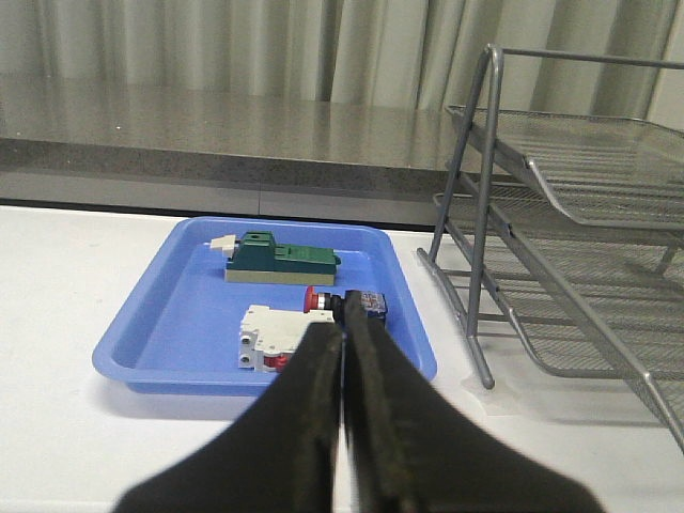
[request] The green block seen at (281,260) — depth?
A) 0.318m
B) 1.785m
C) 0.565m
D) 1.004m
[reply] C
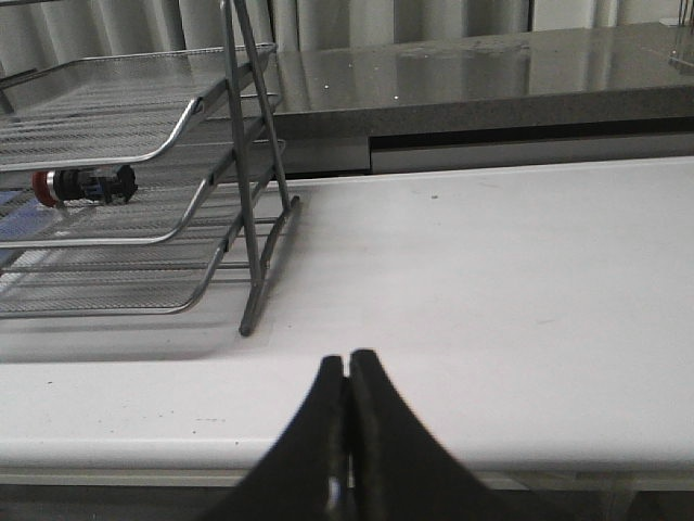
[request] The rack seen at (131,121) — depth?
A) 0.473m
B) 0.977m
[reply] A
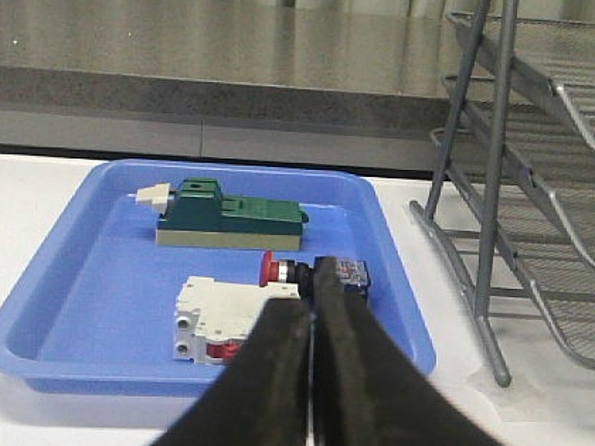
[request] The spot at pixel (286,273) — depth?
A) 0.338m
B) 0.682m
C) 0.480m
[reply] C
